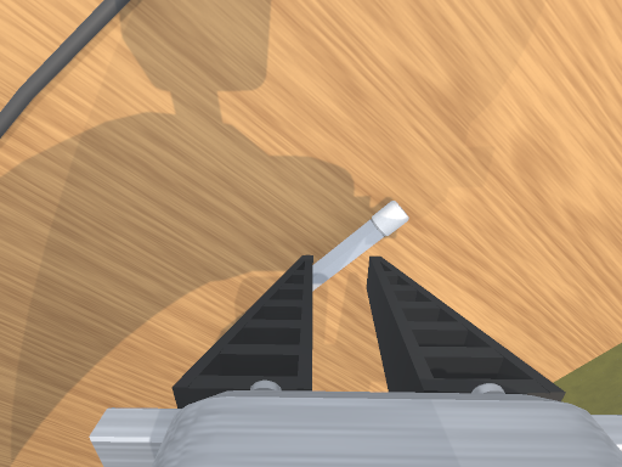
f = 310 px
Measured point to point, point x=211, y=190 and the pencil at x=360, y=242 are 66 mm apart.
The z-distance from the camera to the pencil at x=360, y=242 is 130 mm.
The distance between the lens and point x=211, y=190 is 129 mm.
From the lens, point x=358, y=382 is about 185 mm away.
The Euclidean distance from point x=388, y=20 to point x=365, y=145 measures 41 mm.
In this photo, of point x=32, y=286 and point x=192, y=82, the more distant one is point x=32, y=286.
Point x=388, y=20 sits 102 mm from the camera.
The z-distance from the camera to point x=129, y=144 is 120 mm.
